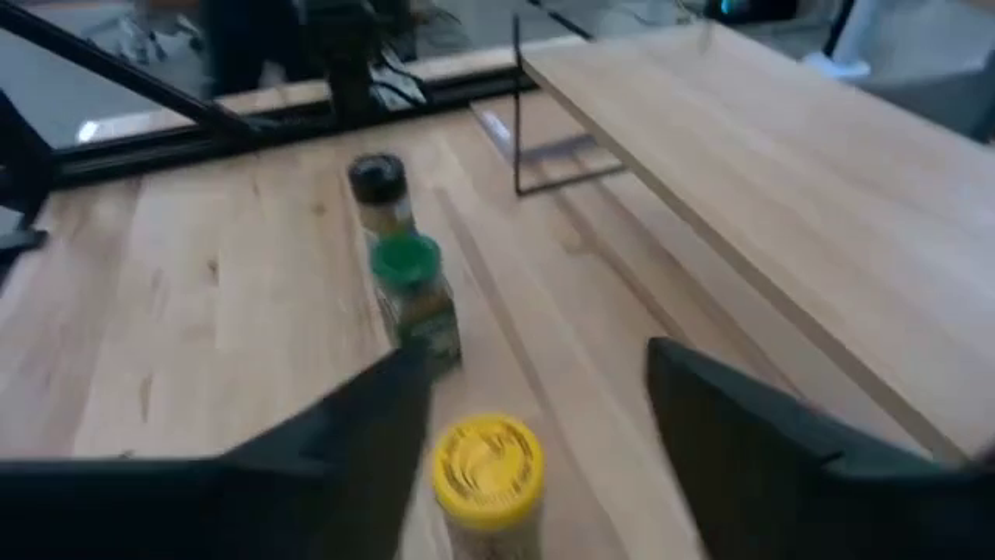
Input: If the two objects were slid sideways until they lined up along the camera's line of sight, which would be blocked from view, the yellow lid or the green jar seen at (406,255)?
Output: the green jar
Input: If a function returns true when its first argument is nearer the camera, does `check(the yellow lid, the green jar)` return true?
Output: yes
